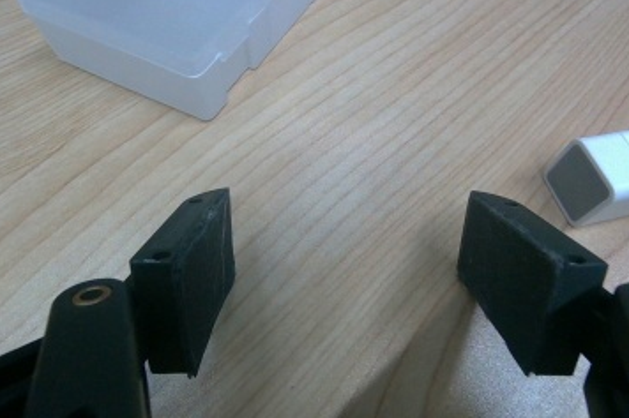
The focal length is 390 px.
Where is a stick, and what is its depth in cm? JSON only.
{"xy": [622, 171], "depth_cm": 9.8}
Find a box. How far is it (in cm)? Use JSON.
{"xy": [159, 39], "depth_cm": 11.3}
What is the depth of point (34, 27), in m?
0.152
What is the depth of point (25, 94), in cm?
13.5
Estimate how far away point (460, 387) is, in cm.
9.3
